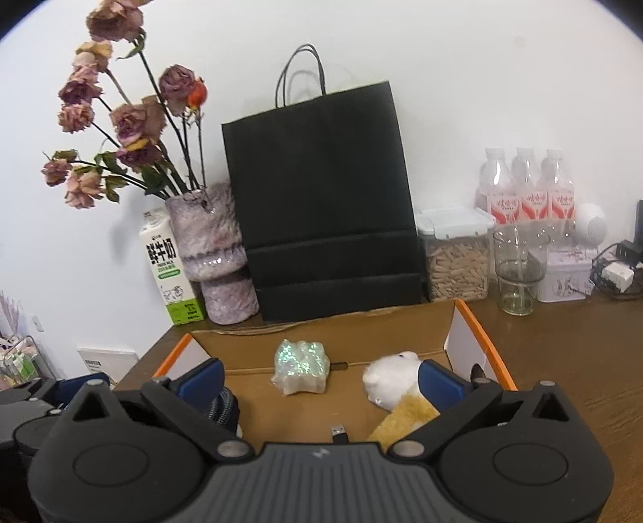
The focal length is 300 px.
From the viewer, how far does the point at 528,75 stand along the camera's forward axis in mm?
317

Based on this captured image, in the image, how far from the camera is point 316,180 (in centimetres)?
38.5

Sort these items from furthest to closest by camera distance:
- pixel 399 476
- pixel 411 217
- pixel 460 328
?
pixel 411 217
pixel 460 328
pixel 399 476

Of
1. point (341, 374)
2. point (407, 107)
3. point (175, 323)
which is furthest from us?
point (175, 323)

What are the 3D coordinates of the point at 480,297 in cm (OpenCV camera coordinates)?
(24.3, 1.0, 41.4)

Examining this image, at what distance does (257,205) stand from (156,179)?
0.621 ft

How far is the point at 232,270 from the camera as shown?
1.541ft

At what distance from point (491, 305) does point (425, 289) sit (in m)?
0.108

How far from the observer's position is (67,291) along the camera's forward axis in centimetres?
77.6

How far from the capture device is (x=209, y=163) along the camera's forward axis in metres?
0.500

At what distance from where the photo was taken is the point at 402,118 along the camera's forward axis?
0.414m

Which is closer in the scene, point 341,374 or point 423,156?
point 341,374

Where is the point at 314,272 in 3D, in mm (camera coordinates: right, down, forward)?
(-12, -27, 441)

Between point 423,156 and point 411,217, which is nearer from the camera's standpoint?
point 411,217

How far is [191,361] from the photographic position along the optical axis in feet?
1.095

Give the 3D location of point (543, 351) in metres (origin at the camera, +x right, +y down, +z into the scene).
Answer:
(0.266, 0.073, 0.281)

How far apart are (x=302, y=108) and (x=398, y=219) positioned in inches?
7.89

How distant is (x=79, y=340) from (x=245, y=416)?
105.4cm

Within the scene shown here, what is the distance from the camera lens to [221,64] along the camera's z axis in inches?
16.14

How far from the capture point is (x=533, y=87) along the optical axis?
1.066ft

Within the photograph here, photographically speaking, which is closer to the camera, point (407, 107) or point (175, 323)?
point (407, 107)

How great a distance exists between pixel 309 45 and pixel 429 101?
220mm

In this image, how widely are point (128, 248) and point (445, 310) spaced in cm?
71.5
